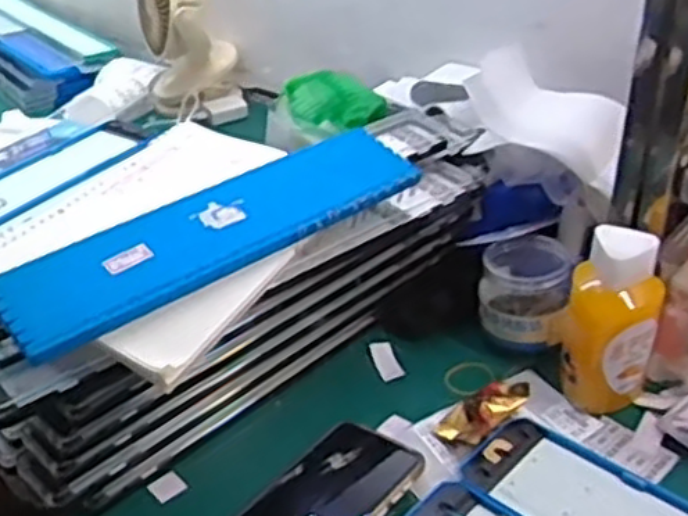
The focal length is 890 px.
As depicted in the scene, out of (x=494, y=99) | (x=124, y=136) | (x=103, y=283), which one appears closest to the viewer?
(x=103, y=283)

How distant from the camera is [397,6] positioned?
1.124 metres

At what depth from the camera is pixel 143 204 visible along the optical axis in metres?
0.723

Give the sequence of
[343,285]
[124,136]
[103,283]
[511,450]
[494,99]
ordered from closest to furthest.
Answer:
[103,283], [511,450], [343,285], [494,99], [124,136]

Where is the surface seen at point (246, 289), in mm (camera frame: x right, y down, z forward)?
(-73, 23, 661)

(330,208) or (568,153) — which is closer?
(330,208)

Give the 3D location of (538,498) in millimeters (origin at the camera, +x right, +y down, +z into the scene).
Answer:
(142, 175, 655)

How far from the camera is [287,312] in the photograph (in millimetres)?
744

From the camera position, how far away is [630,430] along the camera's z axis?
2.366 feet

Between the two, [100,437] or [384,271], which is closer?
[100,437]

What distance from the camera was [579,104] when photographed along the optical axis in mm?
878

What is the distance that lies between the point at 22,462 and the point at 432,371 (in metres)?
0.342

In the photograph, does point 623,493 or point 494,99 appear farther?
point 494,99

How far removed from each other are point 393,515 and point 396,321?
238 millimetres

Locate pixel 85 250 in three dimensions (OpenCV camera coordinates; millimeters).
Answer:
(-189, -6, 645)

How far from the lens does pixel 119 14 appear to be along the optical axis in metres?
1.462

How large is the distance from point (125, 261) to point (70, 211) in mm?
95

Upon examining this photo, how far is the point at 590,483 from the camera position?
66.4 centimetres

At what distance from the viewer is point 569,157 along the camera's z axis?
0.806m

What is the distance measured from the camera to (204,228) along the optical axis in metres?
0.676

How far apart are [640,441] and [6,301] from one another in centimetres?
48.9

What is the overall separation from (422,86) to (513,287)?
0.332 metres

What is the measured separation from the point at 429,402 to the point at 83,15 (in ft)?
3.565
